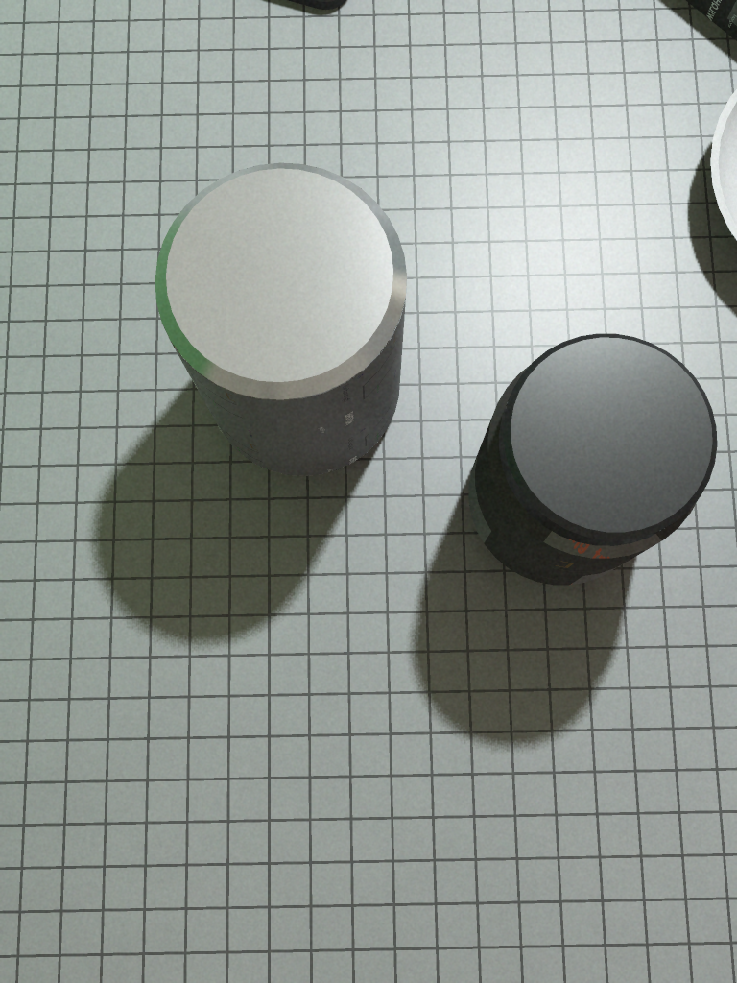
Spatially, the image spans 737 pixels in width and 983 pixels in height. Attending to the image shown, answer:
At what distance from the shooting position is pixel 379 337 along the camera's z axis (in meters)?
0.307

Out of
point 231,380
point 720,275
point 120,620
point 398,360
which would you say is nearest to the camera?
point 231,380

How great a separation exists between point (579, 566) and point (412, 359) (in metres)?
0.118

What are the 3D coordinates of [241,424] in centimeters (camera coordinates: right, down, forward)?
(-4.1, -2.2, 34.6)

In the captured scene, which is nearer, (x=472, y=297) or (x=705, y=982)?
(x=705, y=982)

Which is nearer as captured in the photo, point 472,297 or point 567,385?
point 567,385

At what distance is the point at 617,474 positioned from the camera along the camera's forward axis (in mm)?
310

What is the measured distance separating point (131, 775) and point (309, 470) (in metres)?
0.128

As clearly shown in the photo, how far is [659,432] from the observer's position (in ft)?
1.024

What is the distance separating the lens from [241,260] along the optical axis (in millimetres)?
310

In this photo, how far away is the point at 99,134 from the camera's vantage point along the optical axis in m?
0.439

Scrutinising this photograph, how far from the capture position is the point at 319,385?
0.305 meters

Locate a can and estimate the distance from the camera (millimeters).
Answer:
(288,314), 307 millimeters

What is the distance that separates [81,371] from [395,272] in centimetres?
16.4

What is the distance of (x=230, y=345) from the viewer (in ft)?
1.001

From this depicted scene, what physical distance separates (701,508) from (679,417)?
0.340 feet

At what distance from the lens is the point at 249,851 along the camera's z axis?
0.382m

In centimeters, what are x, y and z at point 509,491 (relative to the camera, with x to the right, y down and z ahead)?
(4.3, 0.0, 32.6)
